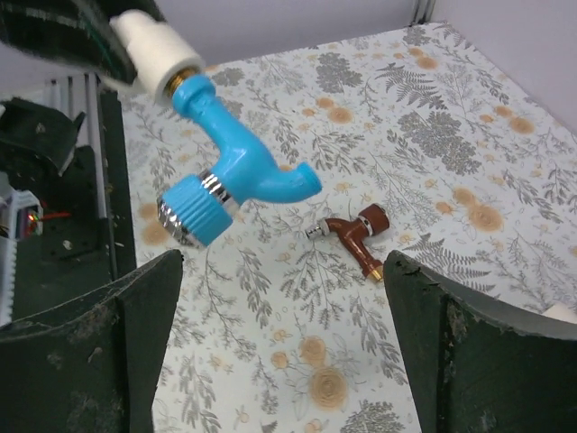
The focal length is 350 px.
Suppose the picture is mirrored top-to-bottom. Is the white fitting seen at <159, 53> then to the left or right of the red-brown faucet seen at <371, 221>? left
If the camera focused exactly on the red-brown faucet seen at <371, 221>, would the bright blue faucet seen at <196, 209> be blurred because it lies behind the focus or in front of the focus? in front of the focus
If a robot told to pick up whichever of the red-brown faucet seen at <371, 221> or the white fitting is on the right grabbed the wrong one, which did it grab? the white fitting
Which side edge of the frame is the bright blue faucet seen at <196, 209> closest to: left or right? left
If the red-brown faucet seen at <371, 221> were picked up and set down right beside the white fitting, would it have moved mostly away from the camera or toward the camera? toward the camera
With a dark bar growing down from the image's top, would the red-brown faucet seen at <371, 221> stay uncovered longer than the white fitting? yes
